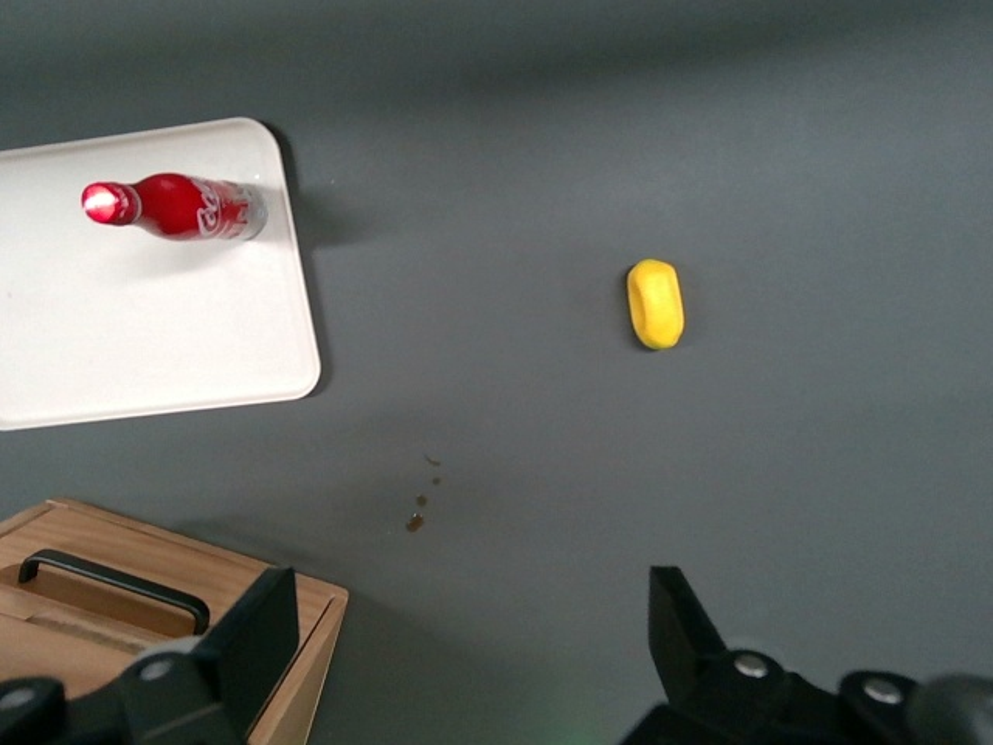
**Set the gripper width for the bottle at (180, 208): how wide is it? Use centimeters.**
approximately 4.8 cm

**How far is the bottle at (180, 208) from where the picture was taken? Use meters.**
approximately 0.437 m

